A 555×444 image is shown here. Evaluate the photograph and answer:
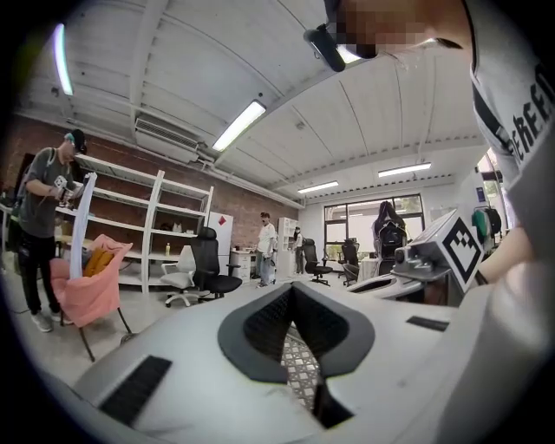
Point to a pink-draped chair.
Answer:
[88,287]

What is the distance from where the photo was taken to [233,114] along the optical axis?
148.2 centimetres

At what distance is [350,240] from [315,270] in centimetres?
102.5

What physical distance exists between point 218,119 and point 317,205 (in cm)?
395.0

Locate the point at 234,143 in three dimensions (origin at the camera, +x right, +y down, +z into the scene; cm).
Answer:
(-86.4, -127.9, 193.7)

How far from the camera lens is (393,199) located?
3186 mm

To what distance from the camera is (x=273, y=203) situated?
4.132 m

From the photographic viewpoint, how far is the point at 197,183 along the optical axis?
2412mm

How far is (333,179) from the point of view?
130.74 inches

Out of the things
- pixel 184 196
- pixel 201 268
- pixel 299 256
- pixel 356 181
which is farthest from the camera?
pixel 299 256

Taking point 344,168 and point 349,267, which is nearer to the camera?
point 349,267

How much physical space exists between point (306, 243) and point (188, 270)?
93.78 inches

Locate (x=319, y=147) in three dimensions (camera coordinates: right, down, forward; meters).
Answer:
(0.617, -1.301, 2.164)

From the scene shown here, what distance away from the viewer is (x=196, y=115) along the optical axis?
140.5 cm

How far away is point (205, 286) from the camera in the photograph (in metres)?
1.244

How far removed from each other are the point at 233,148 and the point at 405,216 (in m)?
4.564

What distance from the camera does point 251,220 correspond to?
3.424 m

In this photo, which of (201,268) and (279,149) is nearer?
(201,268)
